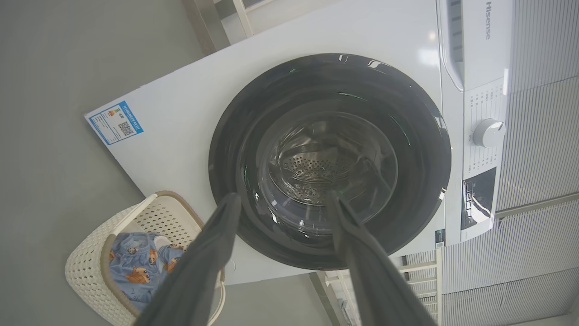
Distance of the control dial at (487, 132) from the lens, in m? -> 0.411m
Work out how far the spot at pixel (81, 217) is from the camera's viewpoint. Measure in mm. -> 422mm
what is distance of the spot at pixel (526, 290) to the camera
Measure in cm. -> 198.8cm
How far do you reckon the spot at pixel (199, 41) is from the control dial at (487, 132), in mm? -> 1215mm
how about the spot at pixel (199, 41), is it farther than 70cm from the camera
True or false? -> True
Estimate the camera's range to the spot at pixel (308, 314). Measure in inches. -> 60.9in
